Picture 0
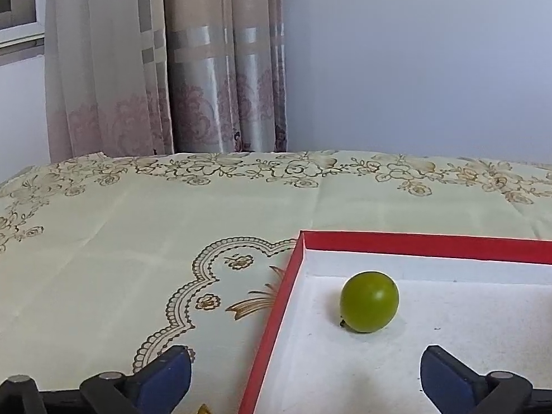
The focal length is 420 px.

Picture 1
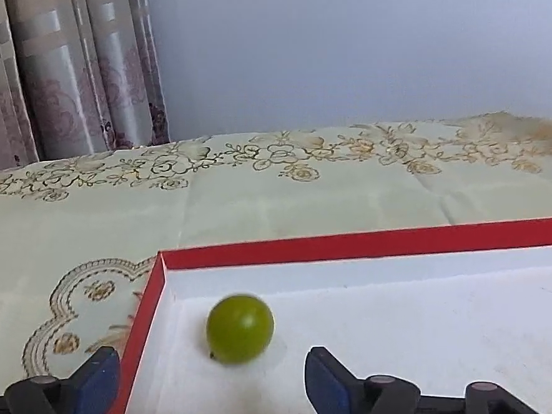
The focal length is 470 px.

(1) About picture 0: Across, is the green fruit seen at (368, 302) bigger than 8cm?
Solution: no
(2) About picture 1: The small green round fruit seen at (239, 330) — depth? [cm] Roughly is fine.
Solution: The camera is 22cm from the small green round fruit seen at (239, 330).
